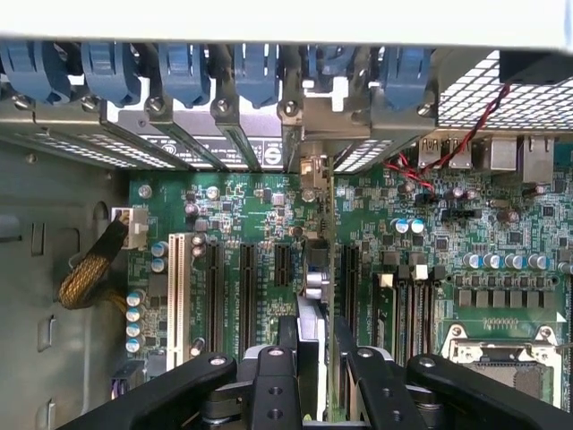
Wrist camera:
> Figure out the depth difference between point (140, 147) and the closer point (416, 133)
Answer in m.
0.034 metres
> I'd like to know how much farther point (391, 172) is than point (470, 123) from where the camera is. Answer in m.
0.045 metres
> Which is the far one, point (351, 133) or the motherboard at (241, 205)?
The motherboard at (241, 205)
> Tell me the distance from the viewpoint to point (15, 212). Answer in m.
0.136 metres
